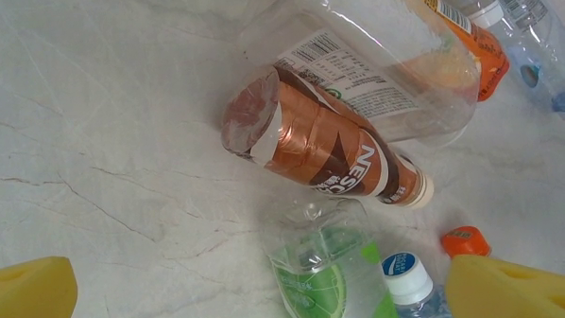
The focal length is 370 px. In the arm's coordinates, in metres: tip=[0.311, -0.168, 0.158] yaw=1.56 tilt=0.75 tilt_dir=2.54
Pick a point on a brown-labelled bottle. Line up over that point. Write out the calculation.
Brown-labelled bottle: at (329, 144)
Going straight down, the gripper lands at: (147, 228)
Gap right in the image ≈ 0.082 m
Gap up in the image ≈ 0.046 m
Image right, in the arm's axes = (cos(yaw), sin(yaw)) = (cos(1.56), sin(1.56)) = (0.011, 1.000)
Image up, in the arm's axes = (-sin(yaw), cos(yaw)) = (-1.000, 0.011)
Move = gap right × image right + gap up × image up = 0.082 × (0.011, 1.000) + 0.046 × (-1.000, 0.011) = (-0.045, 0.083) m
New position = tip + move = (0.311, -0.168) + (-0.045, 0.083) = (0.266, -0.085) m
Length of the move = √((-0.045)² + 0.083²) = 0.094 m
Lined up already (within 0.02 m)? 0.094 ≥ 0.02, so no
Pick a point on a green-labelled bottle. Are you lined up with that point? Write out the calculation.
Green-labelled bottle: at (333, 295)
Going straight down, the gripper lands at: (147, 228)
Gap right in the image ≈ 0.086 m
Gap up in the image ≈ -0.034 m
Image right, in the arm's axes = (cos(yaw), sin(yaw)) = (cos(1.56), sin(1.56)) = (0.011, 1.000)
Image up, in the arm's axes = (-sin(yaw), cos(yaw)) = (-1.000, 0.011)
Move = gap right × image right + gap up × image up = 0.086 × (0.011, 1.000) + (-0.034) × (-1.000, 0.011) = (0.035, 0.086) m
New position = tip + move = (0.311, -0.168) + (0.035, 0.086) = (0.346, -0.082) m
Length of the move = √(0.035² + 0.086²) = 0.093 m
Lined up (within 0.02 m)? 0.093 ≥ 0.02, so no
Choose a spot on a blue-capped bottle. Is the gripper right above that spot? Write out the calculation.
Blue-capped bottle: at (423, 314)
Going straight down, the gripper lands at: (147, 228)
Gap right in the image ≈ 0.167 m
Gap up in the image ≈ -0.059 m
Image right, in the arm's axes = (cos(yaw), sin(yaw)) = (cos(1.56), sin(1.56)) = (0.011, 1.000)
Image up, in the arm's axes = (-sin(yaw), cos(yaw)) = (-1.000, 0.011)
Move = gap right × image right + gap up × image up = 0.167 × (0.011, 1.000) + (-0.059) × (-1.000, 0.011) = (0.061, 0.166) m
New position = tip + move = (0.311, -0.168) + (0.061, 0.166) = (0.372, -0.002) m
Length of the move = √(0.061² + 0.166²) = 0.177 m
Lined up (within 0.02 m)? 0.177 ≥ 0.02, so no
